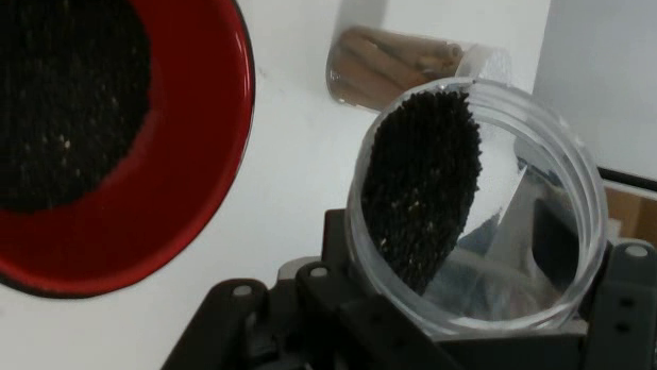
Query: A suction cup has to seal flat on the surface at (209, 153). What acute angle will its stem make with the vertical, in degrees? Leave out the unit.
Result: 69
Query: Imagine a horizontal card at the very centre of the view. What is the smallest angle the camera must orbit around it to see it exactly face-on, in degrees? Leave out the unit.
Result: 57
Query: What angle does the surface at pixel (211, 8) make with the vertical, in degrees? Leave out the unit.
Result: 26
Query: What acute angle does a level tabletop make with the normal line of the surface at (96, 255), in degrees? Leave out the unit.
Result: 22
